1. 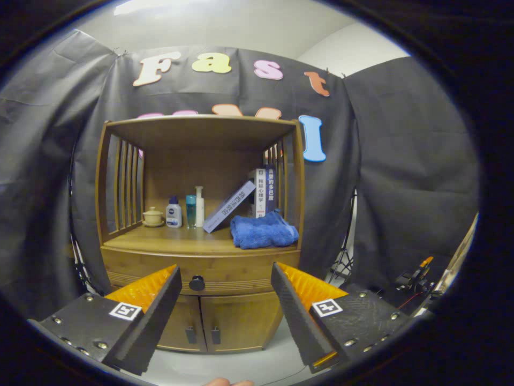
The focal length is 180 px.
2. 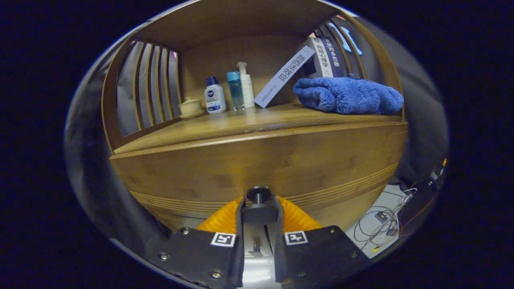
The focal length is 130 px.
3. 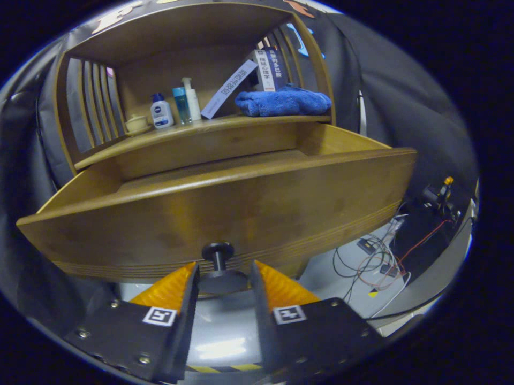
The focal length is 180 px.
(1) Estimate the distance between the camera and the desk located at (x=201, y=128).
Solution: approx. 26.0 centimetres
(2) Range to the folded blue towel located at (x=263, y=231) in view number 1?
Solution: approx. 43.2 centimetres
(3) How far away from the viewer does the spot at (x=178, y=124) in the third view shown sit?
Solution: approx. 45.8 centimetres
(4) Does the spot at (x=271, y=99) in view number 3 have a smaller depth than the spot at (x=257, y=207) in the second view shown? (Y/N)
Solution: N
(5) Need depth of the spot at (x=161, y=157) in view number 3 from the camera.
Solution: approx. 36.9 centimetres
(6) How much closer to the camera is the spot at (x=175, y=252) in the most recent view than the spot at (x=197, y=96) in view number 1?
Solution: 58.1 centimetres
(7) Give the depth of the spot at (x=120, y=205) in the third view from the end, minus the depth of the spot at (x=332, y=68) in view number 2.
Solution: 22.4 centimetres
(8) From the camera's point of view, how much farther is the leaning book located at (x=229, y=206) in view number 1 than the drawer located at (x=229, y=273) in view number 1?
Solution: approx. 19.7 centimetres
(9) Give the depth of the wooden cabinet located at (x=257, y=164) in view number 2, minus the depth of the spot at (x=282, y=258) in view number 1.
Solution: -29.5 centimetres
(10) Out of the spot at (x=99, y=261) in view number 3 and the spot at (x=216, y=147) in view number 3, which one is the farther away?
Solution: the spot at (x=216, y=147) in view number 3
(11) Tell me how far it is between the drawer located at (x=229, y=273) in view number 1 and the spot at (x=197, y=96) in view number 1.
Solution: approx. 87.7 centimetres
